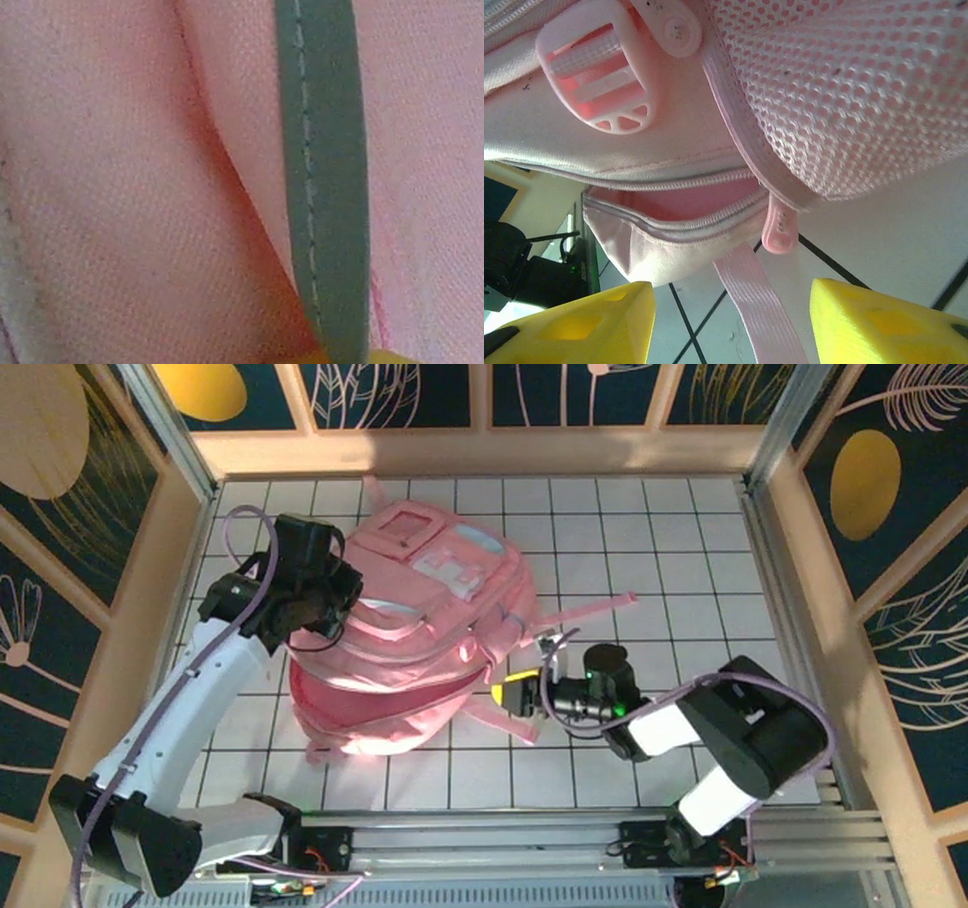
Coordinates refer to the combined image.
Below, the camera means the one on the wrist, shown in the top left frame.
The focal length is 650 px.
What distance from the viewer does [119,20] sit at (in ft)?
0.294

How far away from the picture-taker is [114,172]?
0.290ft

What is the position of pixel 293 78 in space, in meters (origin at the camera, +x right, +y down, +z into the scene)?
(0.007, -0.014, 0.084)

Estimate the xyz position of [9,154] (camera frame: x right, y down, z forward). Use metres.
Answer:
(-0.028, -0.003, 0.083)

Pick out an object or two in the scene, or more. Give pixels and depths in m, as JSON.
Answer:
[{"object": "pink fabric", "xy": [65, 74], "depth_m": 0.085}]

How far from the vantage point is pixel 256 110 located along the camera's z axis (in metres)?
0.090

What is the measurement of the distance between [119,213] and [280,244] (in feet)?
0.073

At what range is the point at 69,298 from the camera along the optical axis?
8.6cm

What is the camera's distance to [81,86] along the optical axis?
0.086m

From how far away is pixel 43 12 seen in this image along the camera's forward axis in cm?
8.4

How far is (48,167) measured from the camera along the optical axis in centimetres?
8.5

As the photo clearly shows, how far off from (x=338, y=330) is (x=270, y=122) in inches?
1.15

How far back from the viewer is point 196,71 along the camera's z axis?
9.3 cm
